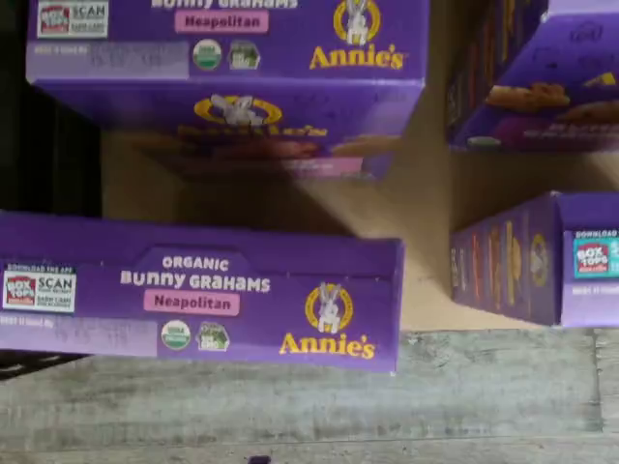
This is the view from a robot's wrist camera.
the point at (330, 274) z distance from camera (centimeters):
19.2
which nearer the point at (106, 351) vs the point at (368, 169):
point at (106, 351)
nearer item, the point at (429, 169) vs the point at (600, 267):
point at (600, 267)
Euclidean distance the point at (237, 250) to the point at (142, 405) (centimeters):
32.1
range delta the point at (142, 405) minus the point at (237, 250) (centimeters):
27.3
